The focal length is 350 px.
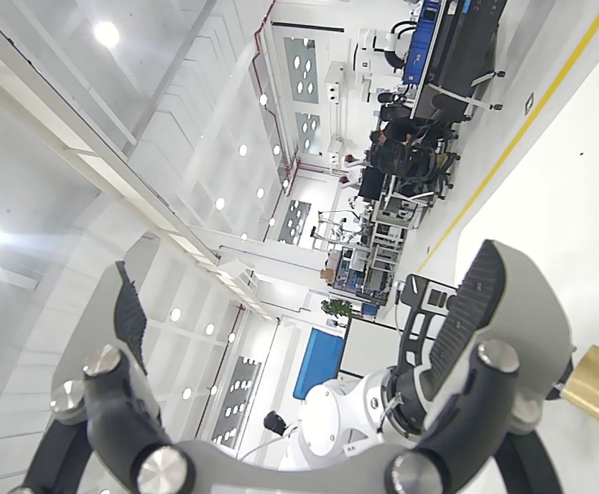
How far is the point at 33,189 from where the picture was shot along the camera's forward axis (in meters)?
3.003

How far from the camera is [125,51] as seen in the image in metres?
3.508

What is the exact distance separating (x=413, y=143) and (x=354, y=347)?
11.300 ft

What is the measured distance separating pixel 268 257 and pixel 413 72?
3.636m

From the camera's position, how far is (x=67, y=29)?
2885mm

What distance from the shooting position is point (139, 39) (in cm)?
362.8

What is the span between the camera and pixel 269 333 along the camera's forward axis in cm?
713.6

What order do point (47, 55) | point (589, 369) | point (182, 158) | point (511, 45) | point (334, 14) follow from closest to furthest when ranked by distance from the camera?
point (589, 369) < point (47, 55) < point (511, 45) < point (182, 158) < point (334, 14)

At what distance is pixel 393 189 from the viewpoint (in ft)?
17.976

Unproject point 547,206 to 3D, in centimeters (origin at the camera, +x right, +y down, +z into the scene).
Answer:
(30.6, -5.1, 42.7)

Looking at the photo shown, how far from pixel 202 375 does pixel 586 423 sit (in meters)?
7.158

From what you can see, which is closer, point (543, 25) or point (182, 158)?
point (543, 25)

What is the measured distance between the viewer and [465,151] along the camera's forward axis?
13.708 ft

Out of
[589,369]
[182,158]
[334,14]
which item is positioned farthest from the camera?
[334,14]

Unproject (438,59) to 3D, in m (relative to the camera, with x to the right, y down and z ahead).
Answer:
(1.226, -1.640, 2.975)

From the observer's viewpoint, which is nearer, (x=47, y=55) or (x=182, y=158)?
(x=47, y=55)

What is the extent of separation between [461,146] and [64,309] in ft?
16.525

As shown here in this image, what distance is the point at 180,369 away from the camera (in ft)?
19.707

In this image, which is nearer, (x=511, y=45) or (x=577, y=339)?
(x=577, y=339)

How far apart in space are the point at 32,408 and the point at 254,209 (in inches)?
188.02

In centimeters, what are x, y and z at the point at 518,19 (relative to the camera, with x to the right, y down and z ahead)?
(195.8, -203.0, 298.9)

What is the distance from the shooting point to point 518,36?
2.931m

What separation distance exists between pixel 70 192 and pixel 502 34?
185.68 inches
